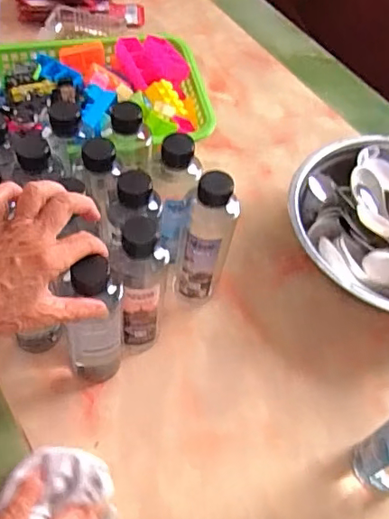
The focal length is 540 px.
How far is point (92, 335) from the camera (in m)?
0.470
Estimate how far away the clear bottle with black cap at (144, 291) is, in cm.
51.6
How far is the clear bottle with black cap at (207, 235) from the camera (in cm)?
54.7
